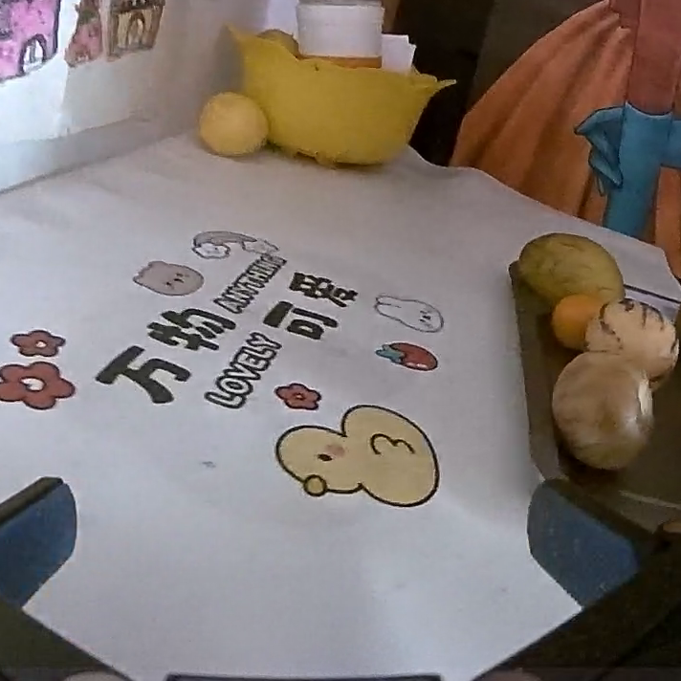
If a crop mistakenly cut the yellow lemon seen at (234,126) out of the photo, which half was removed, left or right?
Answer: left
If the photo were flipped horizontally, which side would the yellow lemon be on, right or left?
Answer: right
